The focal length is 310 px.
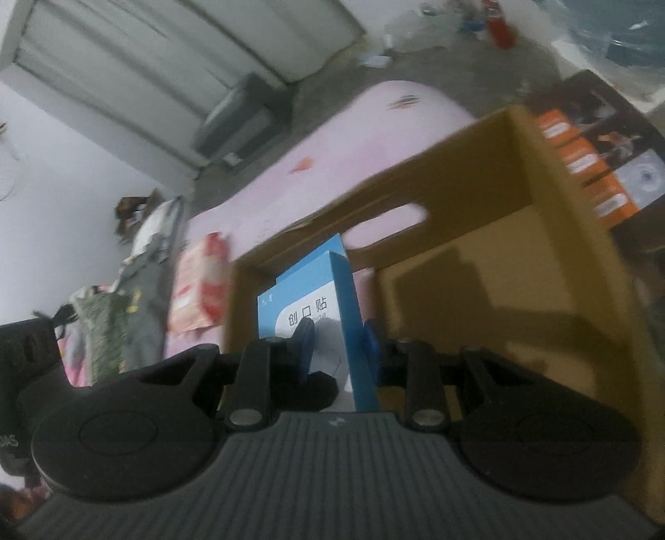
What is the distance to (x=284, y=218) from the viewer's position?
50.0 centimetres

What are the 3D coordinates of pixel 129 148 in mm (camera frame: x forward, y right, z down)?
(2248, -1915, -992)

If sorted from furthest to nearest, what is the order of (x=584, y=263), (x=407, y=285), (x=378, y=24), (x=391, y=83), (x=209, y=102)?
(x=209, y=102)
(x=378, y=24)
(x=391, y=83)
(x=407, y=285)
(x=584, y=263)

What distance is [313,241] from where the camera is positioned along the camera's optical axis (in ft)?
0.93

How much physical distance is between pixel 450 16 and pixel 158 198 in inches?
106.27

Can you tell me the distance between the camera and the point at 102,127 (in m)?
2.04

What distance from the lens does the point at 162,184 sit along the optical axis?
2.48 metres

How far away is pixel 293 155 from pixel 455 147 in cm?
42.9

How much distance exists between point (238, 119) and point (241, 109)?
0.07 m

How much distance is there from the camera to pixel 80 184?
7.466ft

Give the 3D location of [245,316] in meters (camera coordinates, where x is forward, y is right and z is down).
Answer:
(0.284, -0.089, 0.056)

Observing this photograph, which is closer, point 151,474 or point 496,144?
point 151,474

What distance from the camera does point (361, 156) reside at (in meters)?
0.44

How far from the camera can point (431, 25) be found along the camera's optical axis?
1169 millimetres

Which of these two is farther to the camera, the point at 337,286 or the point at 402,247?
the point at 402,247

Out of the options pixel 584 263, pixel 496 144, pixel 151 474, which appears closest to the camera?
pixel 151 474

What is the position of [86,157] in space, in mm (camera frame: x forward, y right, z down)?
(2063, -2340, -929)

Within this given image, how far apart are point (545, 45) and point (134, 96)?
110.44 inches

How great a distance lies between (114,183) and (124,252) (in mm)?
694

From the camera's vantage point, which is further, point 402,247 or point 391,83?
point 391,83

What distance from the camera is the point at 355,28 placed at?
1.71 m

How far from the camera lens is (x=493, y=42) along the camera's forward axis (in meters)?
1.05

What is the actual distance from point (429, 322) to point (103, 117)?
3183mm
